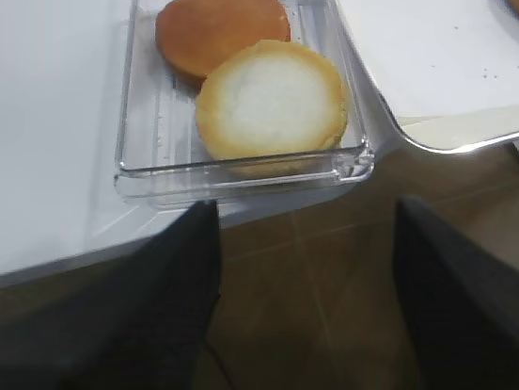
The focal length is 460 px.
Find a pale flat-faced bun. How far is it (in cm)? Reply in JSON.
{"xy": [275, 100], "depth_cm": 27.9}
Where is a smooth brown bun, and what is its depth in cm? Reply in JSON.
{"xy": [218, 20], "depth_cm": 33.3}
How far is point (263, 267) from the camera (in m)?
1.108
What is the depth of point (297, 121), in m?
0.269
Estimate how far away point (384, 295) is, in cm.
106.5
